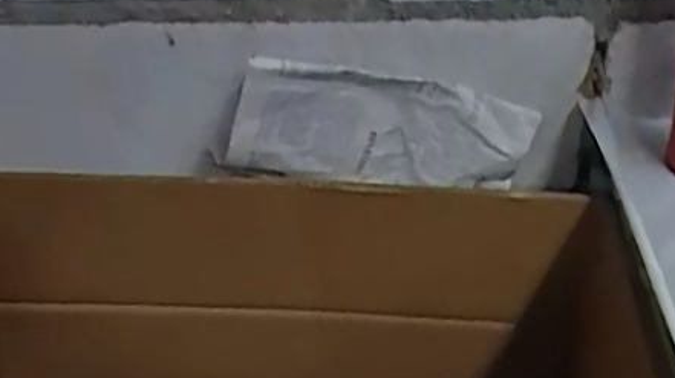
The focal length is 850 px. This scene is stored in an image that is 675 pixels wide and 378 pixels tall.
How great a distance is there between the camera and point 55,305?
2.751 feet

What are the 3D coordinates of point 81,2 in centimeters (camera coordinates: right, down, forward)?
(-22.2, -16.2, 75.2)

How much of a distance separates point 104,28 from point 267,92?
6.24 inches

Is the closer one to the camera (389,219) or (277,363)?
(389,219)

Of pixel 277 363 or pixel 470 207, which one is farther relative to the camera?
pixel 277 363

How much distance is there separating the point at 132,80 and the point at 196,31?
90 mm

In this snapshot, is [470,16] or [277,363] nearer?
[470,16]

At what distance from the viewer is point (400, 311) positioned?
0.837m

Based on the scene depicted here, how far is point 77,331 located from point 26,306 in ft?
0.177

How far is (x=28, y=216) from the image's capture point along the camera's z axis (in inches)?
30.14

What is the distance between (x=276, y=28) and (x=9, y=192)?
273 mm

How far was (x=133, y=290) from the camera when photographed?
825 mm

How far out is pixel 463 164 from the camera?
2.688 feet

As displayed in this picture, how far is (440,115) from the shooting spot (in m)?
0.809

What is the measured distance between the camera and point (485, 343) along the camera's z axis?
2.828ft

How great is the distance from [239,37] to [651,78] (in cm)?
39.0

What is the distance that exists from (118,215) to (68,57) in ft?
0.500

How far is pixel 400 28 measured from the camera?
769 mm

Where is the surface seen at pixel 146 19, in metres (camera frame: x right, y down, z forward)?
(-0.172, -0.153, 0.776)

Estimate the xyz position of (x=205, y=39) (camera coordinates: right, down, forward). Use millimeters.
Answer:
(-117, -134, 769)

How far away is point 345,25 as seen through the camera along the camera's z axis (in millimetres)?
764
